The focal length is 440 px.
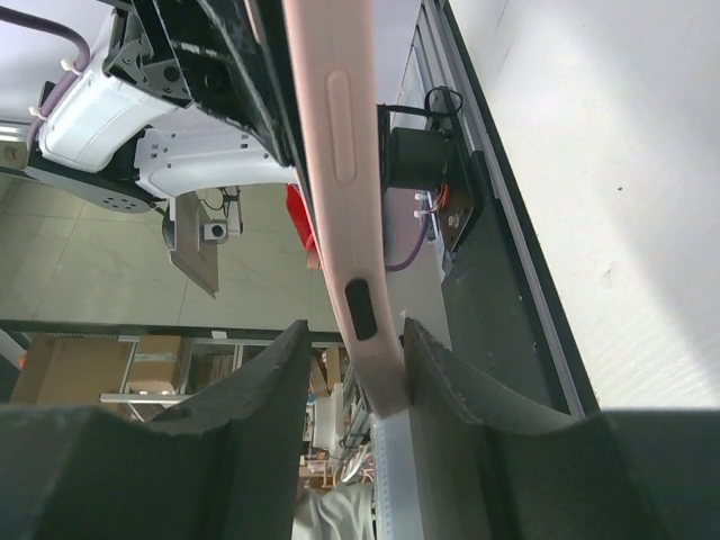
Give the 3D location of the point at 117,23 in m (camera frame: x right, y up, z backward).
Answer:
(-0.154, 0.160, -0.275)

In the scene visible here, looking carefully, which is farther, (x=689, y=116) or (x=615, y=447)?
(x=689, y=116)

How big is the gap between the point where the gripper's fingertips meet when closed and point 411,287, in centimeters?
45.4

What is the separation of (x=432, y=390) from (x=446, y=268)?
366 millimetres

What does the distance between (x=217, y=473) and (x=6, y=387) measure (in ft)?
10.930

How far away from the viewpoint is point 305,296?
2836 millimetres

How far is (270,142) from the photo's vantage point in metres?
0.131

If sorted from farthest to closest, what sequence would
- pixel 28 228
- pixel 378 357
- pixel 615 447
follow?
pixel 28 228 > pixel 378 357 > pixel 615 447

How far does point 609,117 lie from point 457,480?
0.778ft

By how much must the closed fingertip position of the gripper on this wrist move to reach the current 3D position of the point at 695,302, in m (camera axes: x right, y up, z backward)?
(0.139, 0.007, -0.030)

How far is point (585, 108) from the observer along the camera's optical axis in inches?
10.09

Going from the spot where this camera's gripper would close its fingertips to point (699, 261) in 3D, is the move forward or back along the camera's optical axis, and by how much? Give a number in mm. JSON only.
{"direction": "forward", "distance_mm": 29}

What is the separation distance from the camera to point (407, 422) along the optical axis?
0.574 m

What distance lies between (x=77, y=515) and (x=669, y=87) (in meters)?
0.253

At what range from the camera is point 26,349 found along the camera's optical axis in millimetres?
2655

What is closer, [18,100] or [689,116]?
[689,116]

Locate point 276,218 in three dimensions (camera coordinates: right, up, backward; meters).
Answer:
(-0.606, 0.408, -3.131)

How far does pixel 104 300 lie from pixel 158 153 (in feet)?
8.624

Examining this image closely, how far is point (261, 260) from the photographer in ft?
9.647

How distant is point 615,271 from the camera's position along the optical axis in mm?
224

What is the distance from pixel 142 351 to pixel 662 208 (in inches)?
113.21

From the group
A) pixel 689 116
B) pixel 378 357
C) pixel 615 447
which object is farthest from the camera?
pixel 689 116

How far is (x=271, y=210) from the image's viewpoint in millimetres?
3162

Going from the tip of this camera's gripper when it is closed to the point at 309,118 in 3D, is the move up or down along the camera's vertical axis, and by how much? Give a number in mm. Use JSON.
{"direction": "up", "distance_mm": 47}

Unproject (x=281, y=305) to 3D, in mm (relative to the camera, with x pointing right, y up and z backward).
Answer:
(-504, -187, -2786)

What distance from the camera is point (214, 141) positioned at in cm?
43.1

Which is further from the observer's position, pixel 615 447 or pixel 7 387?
pixel 7 387
